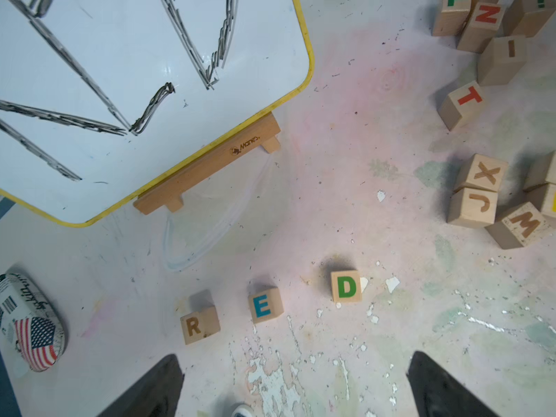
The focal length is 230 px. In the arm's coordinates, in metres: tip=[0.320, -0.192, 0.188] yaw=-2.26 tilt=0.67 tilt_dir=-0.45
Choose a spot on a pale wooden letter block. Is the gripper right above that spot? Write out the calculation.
Pale wooden letter block: pixel (465, 103)
Spot straight below the gripper: (324, 298)
Error right in the picture ≈ 0.152 m
Error up in the picture ≈ 0.188 m
Picture right, in the arm's axes = (cos(yaw), sin(yaw)) = (cos(-2.26), sin(-2.26)) = (-0.636, -0.772)
Picture up, in the arm's axes = (-sin(yaw), cos(yaw)) = (0.772, -0.636)
Move = error right × picture right + error up × picture up = 0.152 × (-0.636, -0.772) + 0.188 × (0.772, -0.636) = (0.048, -0.237) m
New position = tip + move = (0.320, -0.192) + (0.048, -0.237) = (0.368, -0.429) m
Length of the move = √(0.048² + (-0.237)²) = 0.242 m
Lined up (within 0.02 m)? 0.242 ≥ 0.02, so no
